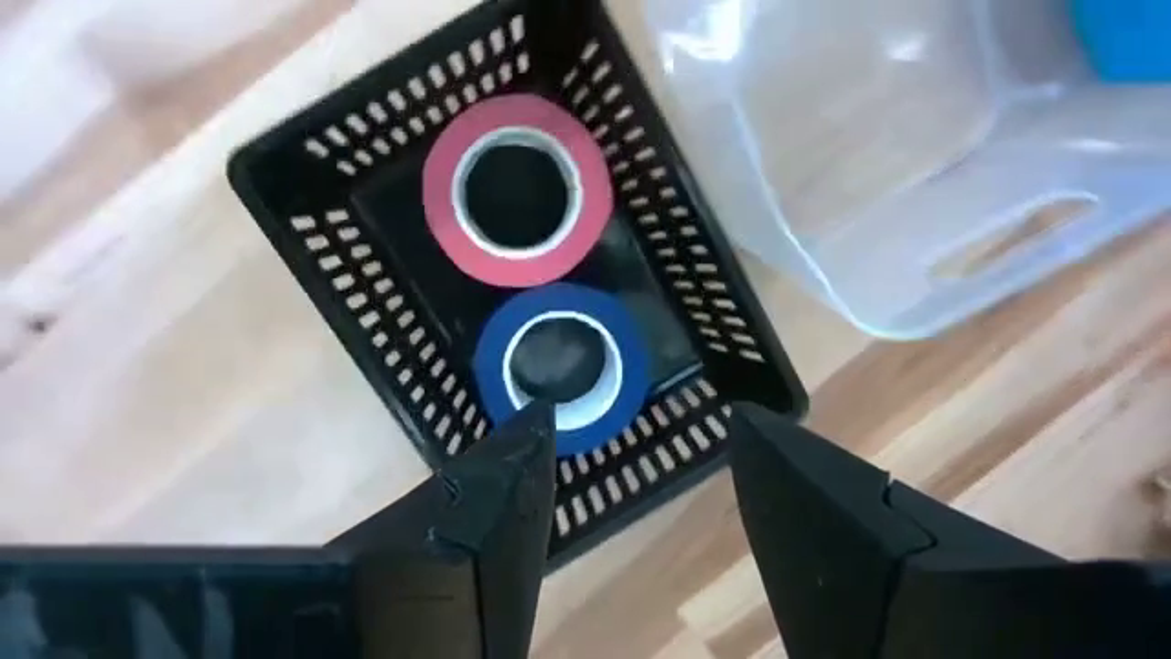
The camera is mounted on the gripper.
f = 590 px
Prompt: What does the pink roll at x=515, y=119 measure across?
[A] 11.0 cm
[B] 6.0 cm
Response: B

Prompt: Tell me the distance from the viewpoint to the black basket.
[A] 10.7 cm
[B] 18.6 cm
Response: B

